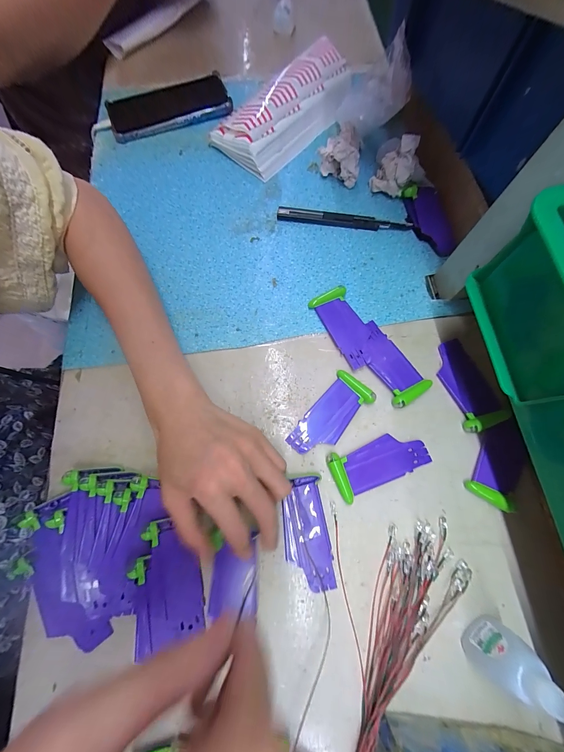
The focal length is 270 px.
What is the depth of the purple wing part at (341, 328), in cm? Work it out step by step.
Edges: (324, 293), (364, 365)
Real span parallel to the image plane: about 8.8 cm
Span in pixels = sqrt((364 - 324)^2 + (365 - 293)^2) = 82 px
Distance from the camera = focal length * real span / span in pixels = 270 * 8.8 / 82 = 29.0 cm
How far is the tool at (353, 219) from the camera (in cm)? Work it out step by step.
Edges: (276, 213), (412, 228)
Real span parallel to the image plane: about 16.6 cm
Span in pixels = sqrt((412 - 276)^2 + (228 - 213)^2) = 137 px
Distance from the camera = focal length * real span / span in pixels = 270 * 16.6 / 137 = 32.7 cm
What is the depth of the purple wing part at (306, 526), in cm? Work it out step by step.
Edges: (297, 477), (315, 593)
Real span parallel to the image plane: about 10.1 cm
Span in pixels = sqrt((315 - 297)^2 + (593 - 477)^2) = 117 px
Distance from the camera = focal length * real span / span in pixels = 270 * 10.1 / 117 = 23.3 cm
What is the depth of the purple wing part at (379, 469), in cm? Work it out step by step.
Edges: (336, 485), (422, 442)
Real span parallel to the image plane: about 8.9 cm
Span in pixels = sqrt((422 - 336)^2 + (485 - 442)^2) = 96 px
Distance from the camera = focal length * real span / span in pixels = 270 * 8.9 / 96 = 25.0 cm
